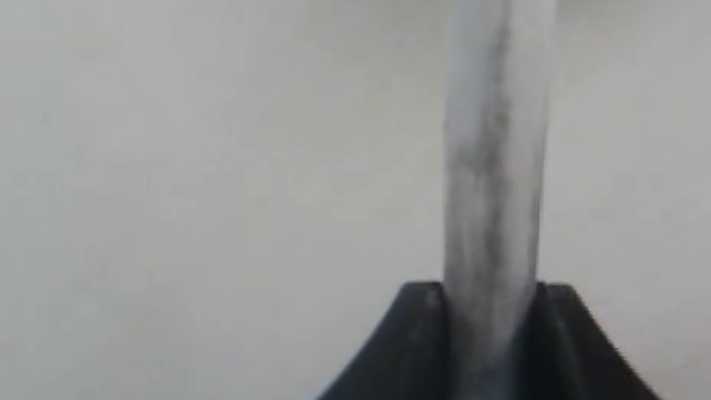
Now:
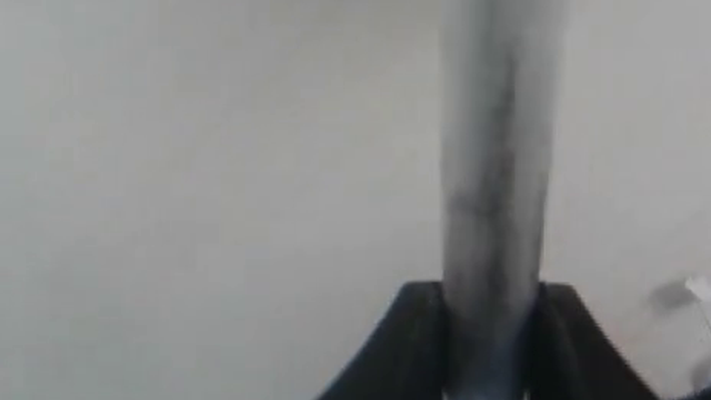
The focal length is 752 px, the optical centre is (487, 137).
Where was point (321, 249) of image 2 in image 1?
[426, 263]
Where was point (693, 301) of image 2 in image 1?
out of view
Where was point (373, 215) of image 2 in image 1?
hidden
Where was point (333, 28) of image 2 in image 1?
[442, 54]
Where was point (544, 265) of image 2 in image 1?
[643, 282]
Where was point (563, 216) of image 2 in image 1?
[661, 233]
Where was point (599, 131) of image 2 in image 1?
[697, 148]
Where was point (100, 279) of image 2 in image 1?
[224, 291]
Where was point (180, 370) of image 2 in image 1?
[293, 380]
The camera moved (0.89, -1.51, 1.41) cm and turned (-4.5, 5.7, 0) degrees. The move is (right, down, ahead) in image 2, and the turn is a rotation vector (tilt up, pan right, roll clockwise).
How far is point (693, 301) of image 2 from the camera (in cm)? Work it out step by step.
In image 1: out of view, so can't triangulate
Depth ≈ 27.2 cm
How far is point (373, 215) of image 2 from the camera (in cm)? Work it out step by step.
In image 1: hidden, so can't triangulate
Depth ≈ 27.9 cm
